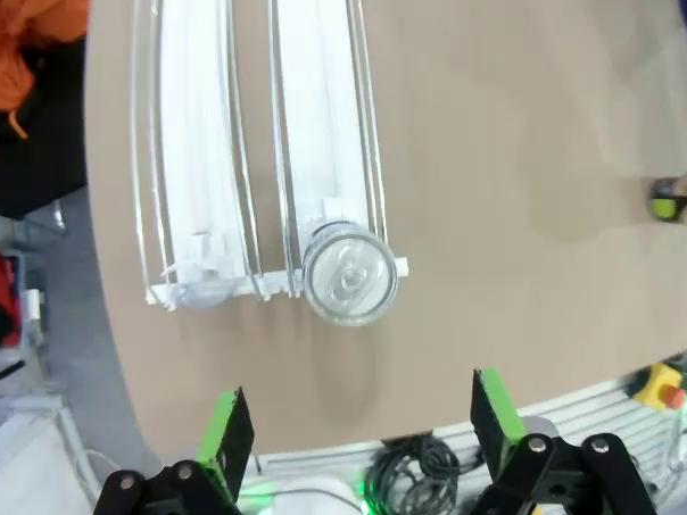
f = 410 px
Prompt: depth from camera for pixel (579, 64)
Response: About 0.377 meters.

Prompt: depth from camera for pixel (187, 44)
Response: About 0.342 meters.

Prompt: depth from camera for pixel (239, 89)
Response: About 0.354 meters.

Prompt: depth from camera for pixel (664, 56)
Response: About 0.384 meters.

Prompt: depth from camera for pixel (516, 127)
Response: About 0.380 meters.

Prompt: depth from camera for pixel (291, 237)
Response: About 0.374 meters.

